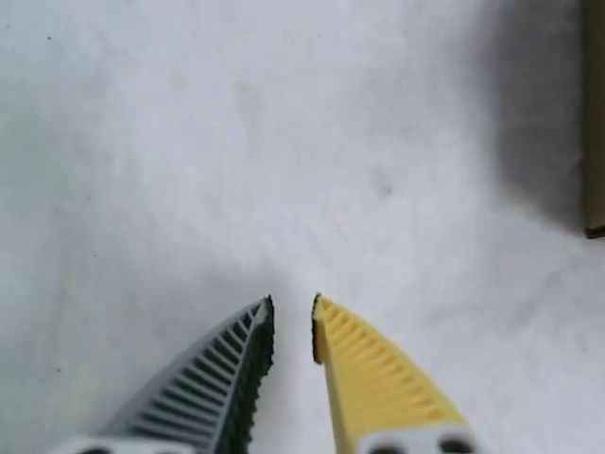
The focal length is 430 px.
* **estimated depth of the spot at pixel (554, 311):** 149 millimeters
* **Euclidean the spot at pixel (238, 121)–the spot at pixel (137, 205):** 50 millimeters
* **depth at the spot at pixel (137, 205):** 161 millimeters
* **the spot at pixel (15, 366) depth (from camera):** 152 millimeters
